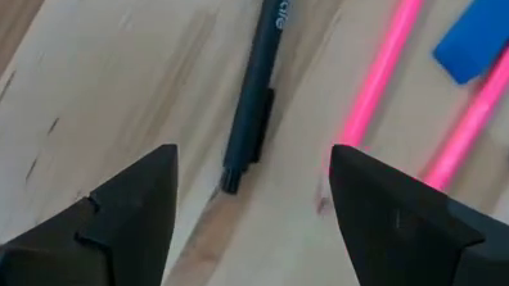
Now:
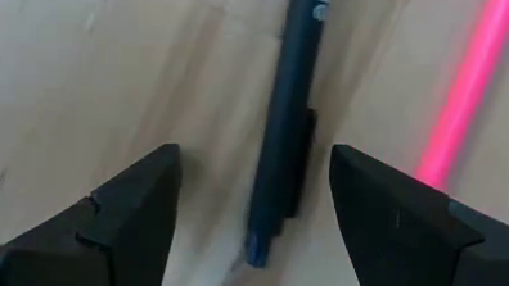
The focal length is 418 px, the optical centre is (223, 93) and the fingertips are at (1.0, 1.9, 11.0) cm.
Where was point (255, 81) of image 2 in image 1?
[233, 70]
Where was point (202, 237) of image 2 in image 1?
[192, 174]
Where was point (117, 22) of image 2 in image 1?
[143, 21]
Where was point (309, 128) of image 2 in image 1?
[269, 101]
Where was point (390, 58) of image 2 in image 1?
[325, 58]
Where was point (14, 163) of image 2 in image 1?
[64, 116]
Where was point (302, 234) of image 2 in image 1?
[263, 172]
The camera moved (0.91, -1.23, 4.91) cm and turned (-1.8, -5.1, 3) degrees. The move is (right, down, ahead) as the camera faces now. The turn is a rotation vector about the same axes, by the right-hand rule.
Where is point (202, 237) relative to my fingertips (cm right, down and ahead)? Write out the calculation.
Same point in image 1: (192, 174)
Lens distortion: small
Without the rotation = (192, 174) rotated by (1.8, 5.1, -3) degrees = (233, 161)
Shift in y = 161 - 237 = -76 px
Pixels from centre = 161 - 93 = 68 px
Depth = (focal length * move down - pixels from centre * move ahead) / shift = (418 * (-1.23) - 68 * 4.91) / (-76) = (-514.14 - 333.88) / (-76) = -848.02 / (-76) = 11.2 cm
Right of the camera = (x - centre x) * depth / focal length = (202 - 223) * 11.2 / 418 = -0.6 cm
Down from the camera = (y - centre y) * depth / focal length = (237 - 93) * 11.2 / 418 = 3.9 cm
From the fingertips = (right, down, depth) - fingertips = (-0.6, 3.9, 11.2) - (1.0, 1.9, 11.0) = (-1.6, 2.0, 0.2) cm
Would the fingertips close on that exact spot? no
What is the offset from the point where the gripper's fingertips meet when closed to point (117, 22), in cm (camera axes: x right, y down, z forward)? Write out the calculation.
Same point in image 1: (143, 21)
Lens distortion: small
Without the rotation = (143, 21) rotated by (1.8, 5.1, -3) degrees = (177, 12)
Shift in x = 177 - 117 = 60 px
Pixels from centre = 177 - 223 = -46 px
Depth = (focal length * move right - pixels from centre * move ahead) / shift = (418 * 0.91 - (-46) * 4.91) / 60 = (380.38 - (-225.86)) / 60 = 606.24 / 60 = 10.1 cm
Right of the camera = (x - centre x) * depth / focal length = (117 - 223) * 10.1 / 418 = -2.6 cm
Down from the camera = (y - centre y) * depth / focal length = (22 - 93) * 10.1 / 418 = -1.7 cm
From the fingertips = (right, down, depth) - fingertips = (-2.6, -1.7, 10.1) - (1.0, 1.9, 11.0) = (-3.6, -3.6, -0.9) cm
Would the fingertips close on that exact spot? no
